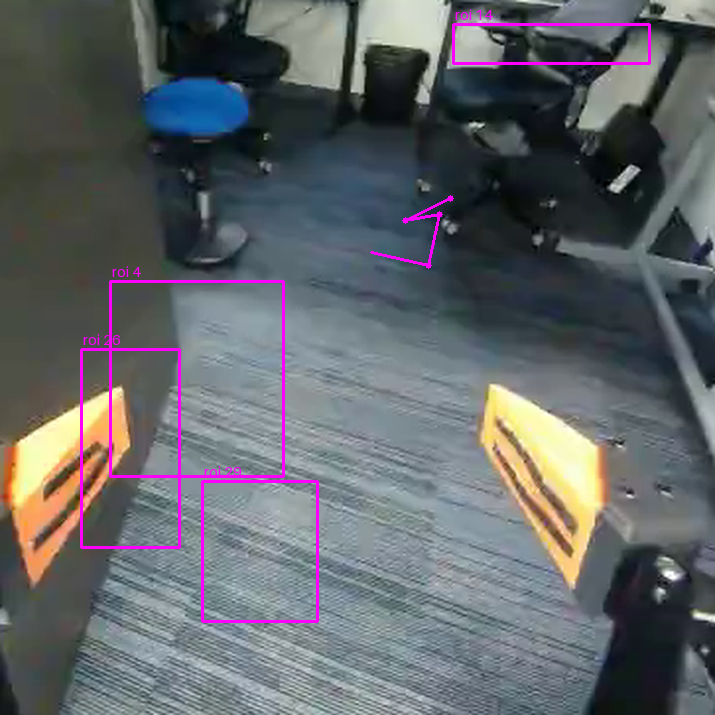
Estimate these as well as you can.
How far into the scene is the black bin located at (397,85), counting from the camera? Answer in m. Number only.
2.76

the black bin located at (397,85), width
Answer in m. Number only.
0.31

